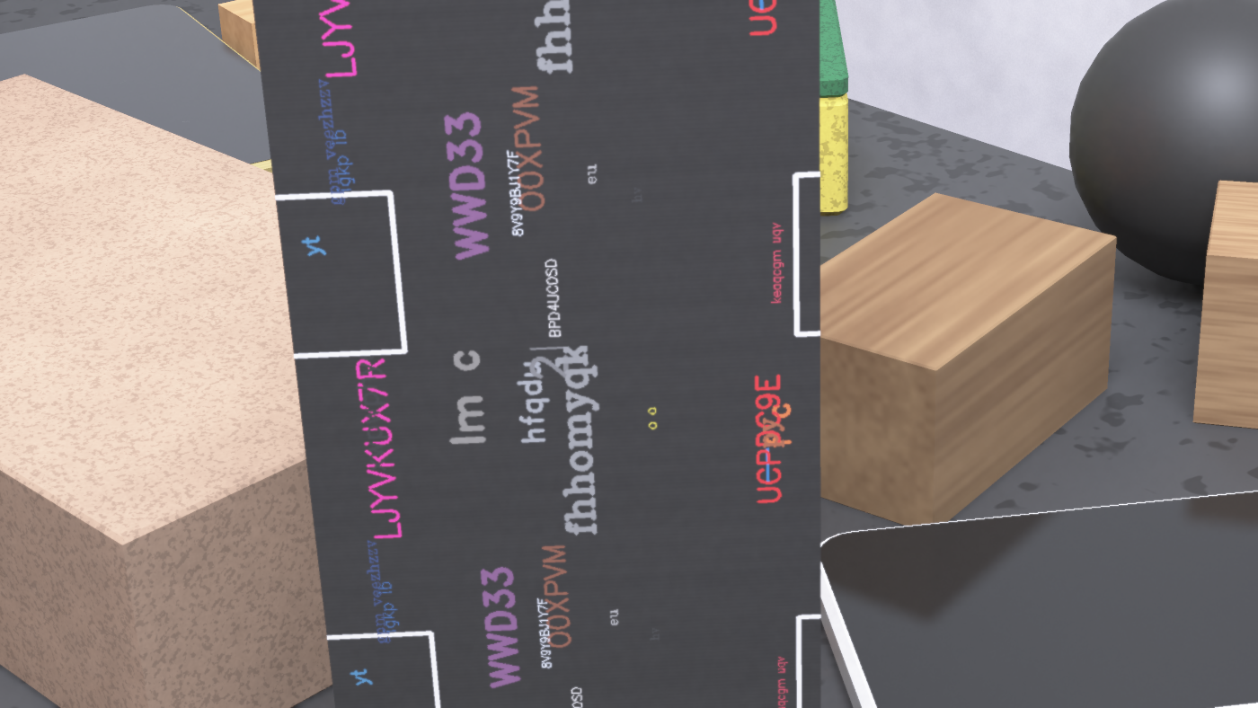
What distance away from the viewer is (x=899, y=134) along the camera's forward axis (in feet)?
2.15

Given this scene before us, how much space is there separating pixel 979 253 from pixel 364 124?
24.1 cm

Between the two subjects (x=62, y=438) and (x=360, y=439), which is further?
(x=62, y=438)

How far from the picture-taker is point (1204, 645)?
407 mm

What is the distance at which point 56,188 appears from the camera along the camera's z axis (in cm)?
51.3

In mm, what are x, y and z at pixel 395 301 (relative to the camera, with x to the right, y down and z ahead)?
(-29, -7, 284)

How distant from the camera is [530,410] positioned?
0.957 feet

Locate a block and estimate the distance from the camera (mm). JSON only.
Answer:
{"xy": [955, 352], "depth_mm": 448}

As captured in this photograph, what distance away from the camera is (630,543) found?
301 millimetres

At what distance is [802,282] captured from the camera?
0.28 meters

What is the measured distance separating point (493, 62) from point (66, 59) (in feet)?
1.56

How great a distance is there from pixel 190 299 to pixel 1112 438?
19.7cm

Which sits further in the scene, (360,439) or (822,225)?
(822,225)

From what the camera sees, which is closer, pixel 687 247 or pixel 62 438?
pixel 687 247

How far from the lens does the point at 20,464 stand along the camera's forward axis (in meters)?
0.40

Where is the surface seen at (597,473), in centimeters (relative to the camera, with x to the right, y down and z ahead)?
(-0.4, 1.5, 29.6)

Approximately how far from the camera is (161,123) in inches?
26.09

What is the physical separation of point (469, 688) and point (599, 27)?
0.313 ft
